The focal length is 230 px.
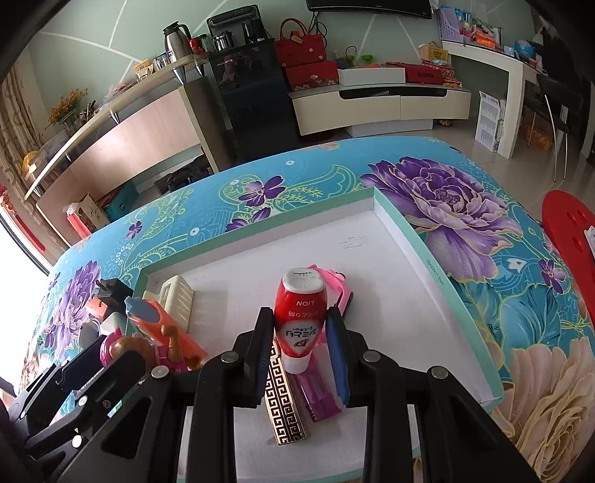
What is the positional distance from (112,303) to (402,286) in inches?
12.59

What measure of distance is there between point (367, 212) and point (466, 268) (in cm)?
12.3

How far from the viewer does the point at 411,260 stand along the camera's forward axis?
0.189 meters

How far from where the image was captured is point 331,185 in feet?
0.956

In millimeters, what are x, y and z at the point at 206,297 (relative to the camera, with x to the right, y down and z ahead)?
(-93, 56, 217)

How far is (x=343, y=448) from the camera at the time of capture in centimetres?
10.5

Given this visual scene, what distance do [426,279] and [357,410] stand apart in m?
0.119

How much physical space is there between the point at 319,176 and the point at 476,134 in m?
1.643

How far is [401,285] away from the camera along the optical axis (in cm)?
18.0

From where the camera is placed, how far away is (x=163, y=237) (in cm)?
30.2

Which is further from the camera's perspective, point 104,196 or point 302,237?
point 104,196

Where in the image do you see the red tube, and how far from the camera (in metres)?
[300, 320], 0.108 metres

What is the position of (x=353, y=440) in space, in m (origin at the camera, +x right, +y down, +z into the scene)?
(0.039, 0.133, 0.108)

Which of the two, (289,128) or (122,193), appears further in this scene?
(122,193)

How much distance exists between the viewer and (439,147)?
12.70 inches

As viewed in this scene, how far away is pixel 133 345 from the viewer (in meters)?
0.103

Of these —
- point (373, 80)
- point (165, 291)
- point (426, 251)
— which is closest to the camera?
point (426, 251)

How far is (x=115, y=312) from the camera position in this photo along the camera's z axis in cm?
20.7
